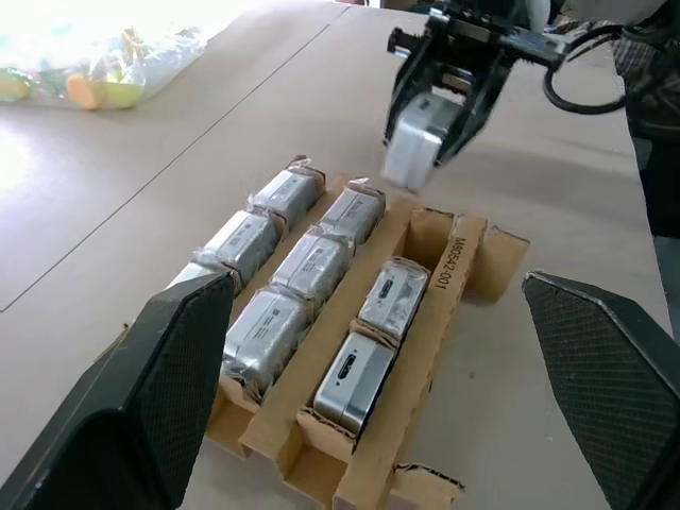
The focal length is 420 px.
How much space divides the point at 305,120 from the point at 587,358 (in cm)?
35.6

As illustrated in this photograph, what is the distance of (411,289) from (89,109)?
359mm

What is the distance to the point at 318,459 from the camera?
0.614 feet

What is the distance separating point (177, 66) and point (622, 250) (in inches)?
16.68

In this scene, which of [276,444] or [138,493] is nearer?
[138,493]

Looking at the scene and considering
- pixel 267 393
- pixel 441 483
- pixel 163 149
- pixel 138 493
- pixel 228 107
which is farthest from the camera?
pixel 228 107

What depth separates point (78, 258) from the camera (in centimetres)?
26.2

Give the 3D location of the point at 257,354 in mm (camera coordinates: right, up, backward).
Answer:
(-36, -42, -183)

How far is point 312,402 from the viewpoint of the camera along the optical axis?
17.6cm

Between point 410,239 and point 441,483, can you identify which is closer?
point 441,483

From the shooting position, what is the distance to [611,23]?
0.283m

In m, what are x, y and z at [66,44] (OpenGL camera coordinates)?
(-0.251, 0.197, -0.381)

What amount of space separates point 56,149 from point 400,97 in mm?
286

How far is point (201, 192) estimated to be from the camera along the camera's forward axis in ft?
1.023

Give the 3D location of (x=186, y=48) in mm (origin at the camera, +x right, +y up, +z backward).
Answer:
(-156, 214, -423)

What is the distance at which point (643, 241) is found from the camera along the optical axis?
0.300 meters

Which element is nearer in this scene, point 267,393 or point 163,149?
point 267,393

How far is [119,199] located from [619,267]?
354 mm

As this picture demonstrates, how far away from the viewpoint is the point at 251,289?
22.4 cm

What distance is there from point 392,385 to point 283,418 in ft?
0.162

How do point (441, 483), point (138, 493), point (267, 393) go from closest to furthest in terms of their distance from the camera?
point (138, 493) < point (441, 483) < point (267, 393)

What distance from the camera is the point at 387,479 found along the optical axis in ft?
0.525

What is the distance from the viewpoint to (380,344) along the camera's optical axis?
19.1 cm
